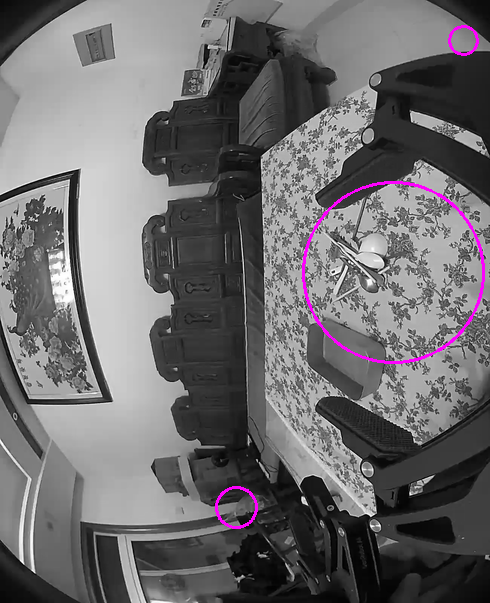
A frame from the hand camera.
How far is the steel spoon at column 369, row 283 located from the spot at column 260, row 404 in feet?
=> Approximately 4.3 feet
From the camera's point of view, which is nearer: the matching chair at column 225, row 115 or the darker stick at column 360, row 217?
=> The darker stick
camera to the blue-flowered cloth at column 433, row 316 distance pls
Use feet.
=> Approximately 1.0 feet
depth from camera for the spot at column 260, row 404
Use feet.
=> Approximately 4.9 feet
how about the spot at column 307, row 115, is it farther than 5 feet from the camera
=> No
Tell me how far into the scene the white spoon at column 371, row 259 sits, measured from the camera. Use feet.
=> Approximately 1.3 feet
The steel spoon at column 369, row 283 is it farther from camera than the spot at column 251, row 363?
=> No
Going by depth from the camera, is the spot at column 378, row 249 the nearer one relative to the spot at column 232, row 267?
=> Yes
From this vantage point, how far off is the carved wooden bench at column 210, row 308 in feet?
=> Approximately 5.2 feet
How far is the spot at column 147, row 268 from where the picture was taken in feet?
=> Approximately 4.7 feet
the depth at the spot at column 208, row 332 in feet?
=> Approximately 5.3 feet
